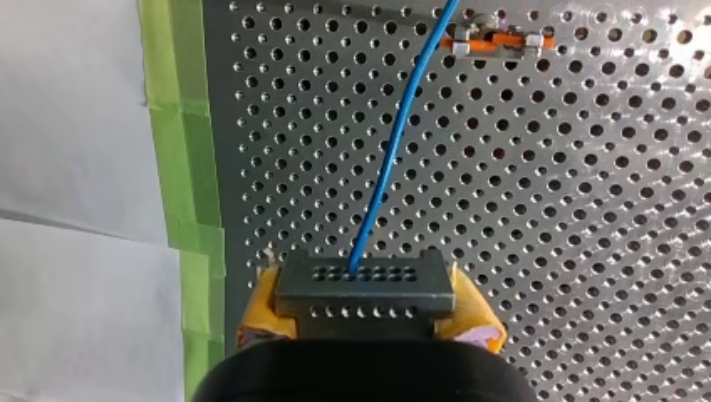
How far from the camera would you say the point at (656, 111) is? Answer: 32.6 cm.
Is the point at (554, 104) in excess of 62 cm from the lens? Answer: No.
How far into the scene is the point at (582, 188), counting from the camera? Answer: 35.3 cm.
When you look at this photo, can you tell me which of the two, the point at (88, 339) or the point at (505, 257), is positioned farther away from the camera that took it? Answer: The point at (88, 339).
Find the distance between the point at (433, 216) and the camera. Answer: 38.0 cm.
